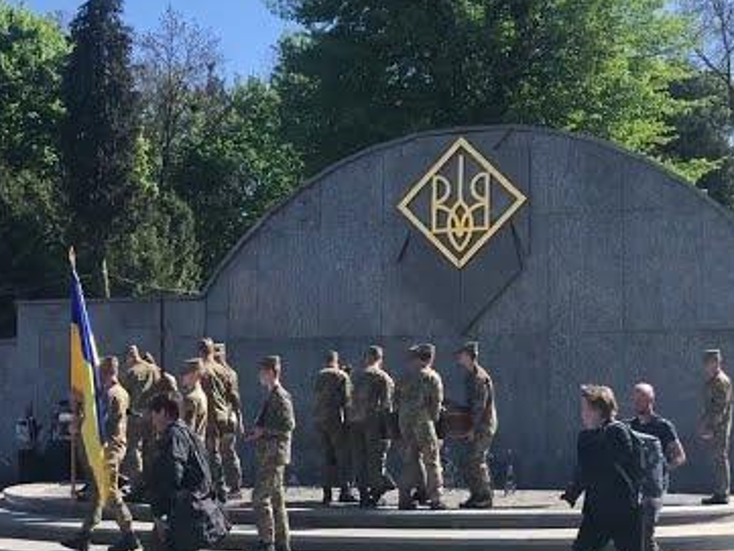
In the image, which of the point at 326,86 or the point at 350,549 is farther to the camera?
the point at 326,86

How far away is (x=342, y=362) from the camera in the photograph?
21287 mm

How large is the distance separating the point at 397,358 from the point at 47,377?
6901 mm

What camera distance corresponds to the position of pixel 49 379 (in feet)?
76.1

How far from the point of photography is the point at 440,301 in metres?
20.9

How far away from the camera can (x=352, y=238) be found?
2157cm

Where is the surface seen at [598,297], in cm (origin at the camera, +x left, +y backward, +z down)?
(-370, -2028, 36)

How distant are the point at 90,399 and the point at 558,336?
999 centimetres

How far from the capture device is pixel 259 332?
22.0 metres

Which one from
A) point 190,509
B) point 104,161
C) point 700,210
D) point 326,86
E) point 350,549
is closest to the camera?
point 190,509

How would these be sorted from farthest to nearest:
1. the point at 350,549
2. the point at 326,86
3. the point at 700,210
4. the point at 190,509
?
the point at 326,86 → the point at 700,210 → the point at 350,549 → the point at 190,509

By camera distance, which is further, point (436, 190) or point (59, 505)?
point (436, 190)

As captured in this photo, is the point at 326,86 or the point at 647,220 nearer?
the point at 647,220

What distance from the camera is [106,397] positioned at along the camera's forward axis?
13.0 meters

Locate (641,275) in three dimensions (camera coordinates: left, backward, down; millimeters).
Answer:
(-4340, -20122, 7)

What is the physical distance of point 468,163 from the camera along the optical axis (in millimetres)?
21050

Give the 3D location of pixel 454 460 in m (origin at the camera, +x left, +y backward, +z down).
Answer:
(-1.37, -19.59, 2.89)

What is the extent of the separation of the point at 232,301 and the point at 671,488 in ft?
26.7

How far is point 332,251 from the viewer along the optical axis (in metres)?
21.7

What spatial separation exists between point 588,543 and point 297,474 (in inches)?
503

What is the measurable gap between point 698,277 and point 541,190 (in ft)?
9.34

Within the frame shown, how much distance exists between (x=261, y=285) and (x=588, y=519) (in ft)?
45.4

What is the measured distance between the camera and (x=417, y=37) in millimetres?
35186
